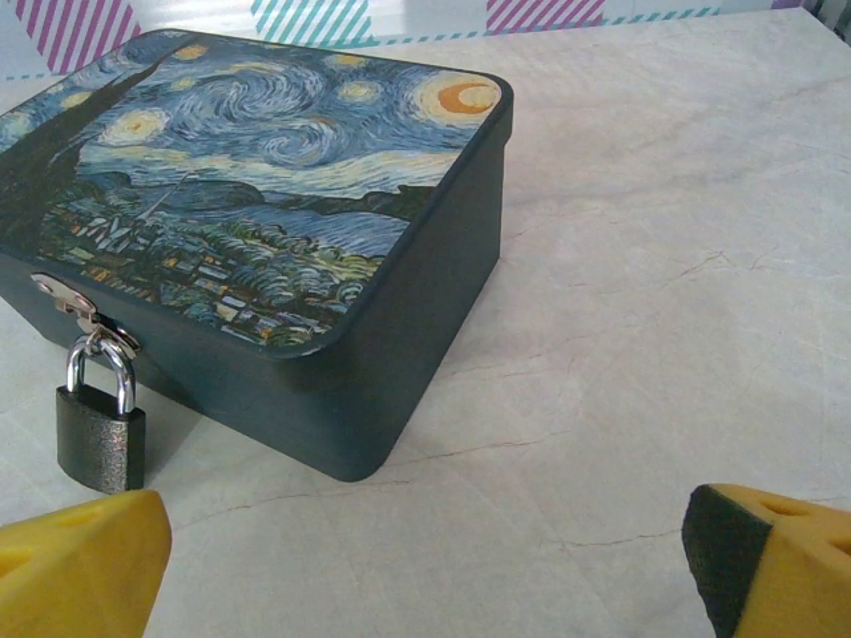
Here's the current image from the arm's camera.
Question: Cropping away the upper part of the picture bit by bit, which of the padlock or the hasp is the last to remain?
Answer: the padlock

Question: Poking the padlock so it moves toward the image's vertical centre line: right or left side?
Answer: left

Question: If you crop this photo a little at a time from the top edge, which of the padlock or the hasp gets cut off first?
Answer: the hasp

